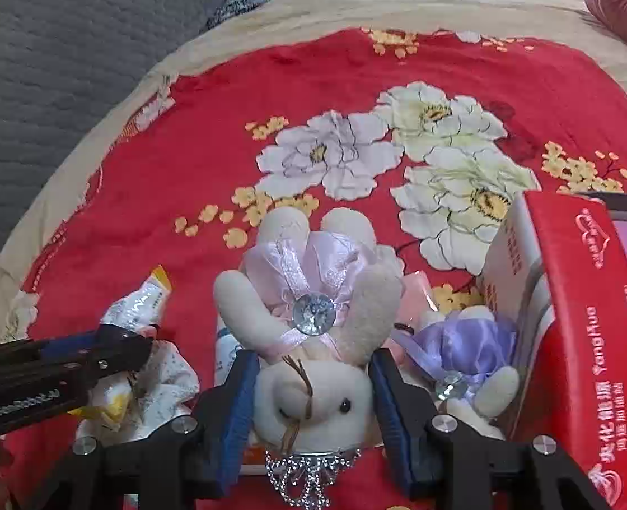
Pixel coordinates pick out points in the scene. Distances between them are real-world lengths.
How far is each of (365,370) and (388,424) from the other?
2.7cm

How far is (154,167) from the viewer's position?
42.8 centimetres

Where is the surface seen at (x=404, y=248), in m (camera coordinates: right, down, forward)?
(0.068, -0.005, 0.252)

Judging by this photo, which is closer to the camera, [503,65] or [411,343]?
[411,343]

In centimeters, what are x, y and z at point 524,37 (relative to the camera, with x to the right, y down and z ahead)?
(39.2, -41.4, 45.8)

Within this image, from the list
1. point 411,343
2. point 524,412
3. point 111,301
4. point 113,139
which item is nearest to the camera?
point 524,412

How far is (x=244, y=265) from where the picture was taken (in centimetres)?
13.8

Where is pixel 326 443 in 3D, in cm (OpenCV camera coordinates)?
(0.4, 5.7, 9.3)

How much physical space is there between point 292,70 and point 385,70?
6.12 inches

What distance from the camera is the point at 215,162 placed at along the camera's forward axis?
0.394m

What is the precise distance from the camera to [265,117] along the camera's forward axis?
434 millimetres

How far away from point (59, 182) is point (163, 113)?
0.250 m

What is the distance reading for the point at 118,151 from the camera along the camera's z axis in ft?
1.651

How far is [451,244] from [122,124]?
650 mm

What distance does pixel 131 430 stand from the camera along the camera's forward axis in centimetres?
18.3

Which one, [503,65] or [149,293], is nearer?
[149,293]

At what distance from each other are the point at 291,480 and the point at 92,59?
3.223ft

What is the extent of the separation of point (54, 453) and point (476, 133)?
51.9 cm

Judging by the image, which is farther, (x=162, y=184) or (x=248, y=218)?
(x=162, y=184)

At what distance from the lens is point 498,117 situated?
1.095 feet

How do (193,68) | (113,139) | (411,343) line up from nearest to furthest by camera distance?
(411,343) < (113,139) < (193,68)

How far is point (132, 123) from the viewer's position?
55.7 centimetres

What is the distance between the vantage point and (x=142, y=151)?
0.475 m
